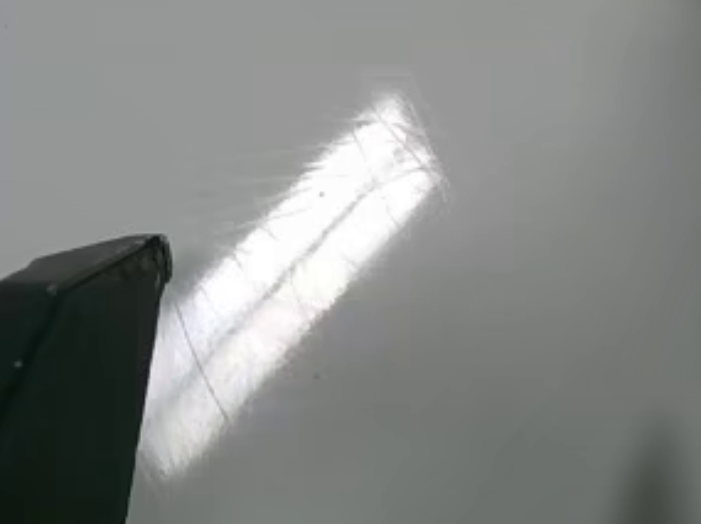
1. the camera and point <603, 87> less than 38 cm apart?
Yes
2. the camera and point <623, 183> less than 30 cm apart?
Yes
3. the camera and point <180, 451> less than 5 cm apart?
No
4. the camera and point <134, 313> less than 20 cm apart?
Yes
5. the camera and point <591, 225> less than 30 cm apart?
Yes
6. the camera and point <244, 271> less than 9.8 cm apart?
No
